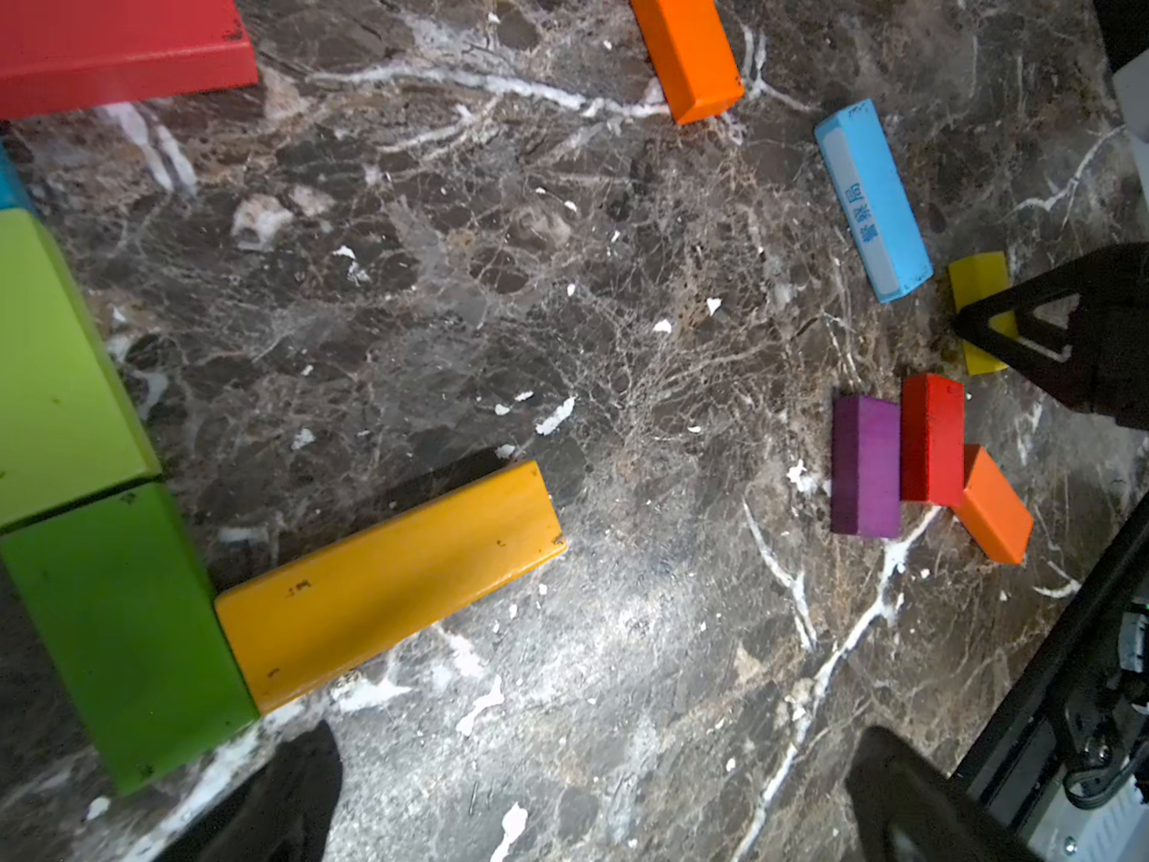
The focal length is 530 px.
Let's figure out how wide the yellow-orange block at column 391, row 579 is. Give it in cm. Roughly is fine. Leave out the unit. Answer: 3
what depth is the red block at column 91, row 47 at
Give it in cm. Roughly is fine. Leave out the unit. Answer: 12
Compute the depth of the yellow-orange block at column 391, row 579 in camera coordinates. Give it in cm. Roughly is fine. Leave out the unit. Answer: 14
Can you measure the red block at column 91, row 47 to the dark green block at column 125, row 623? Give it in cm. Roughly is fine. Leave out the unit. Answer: 13
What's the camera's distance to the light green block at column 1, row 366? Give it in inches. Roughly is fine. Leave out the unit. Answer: 4
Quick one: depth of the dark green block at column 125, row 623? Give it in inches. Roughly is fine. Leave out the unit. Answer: 5
